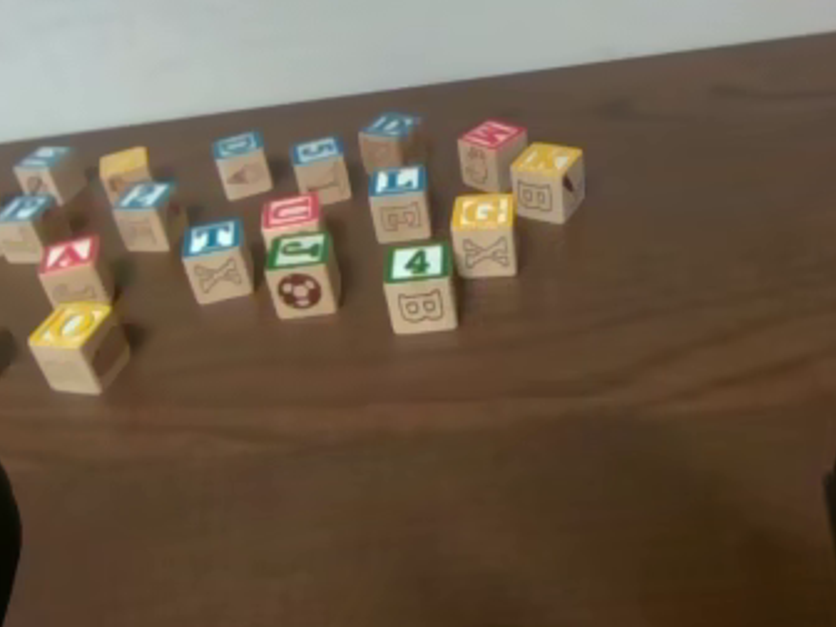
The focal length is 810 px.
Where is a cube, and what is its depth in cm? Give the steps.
Position in the image: (548, 167)
Edges: (547, 145), (547, 220)
Span in pixels = 220 − 145 = 75 px
True span ≈ 4.0 cm
Distance from the camera = focal length × true span ÷ span in pixels = 810 × 4.0 ÷ 75 = 43.2 cm
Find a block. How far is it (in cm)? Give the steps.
Position in the image: (421, 302)
Edges: (415, 244), (424, 331)
Span in pixels = √((424 − 415)² + (331 − 244)²) = 87 px
True span ≈ 4.0 cm
Distance from the camera = focal length × true span ÷ span in pixels = 810 × 4.0 ÷ 87 = 37.2 cm
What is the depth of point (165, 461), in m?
0.333
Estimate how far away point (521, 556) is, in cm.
27.1
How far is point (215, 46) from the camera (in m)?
0.612
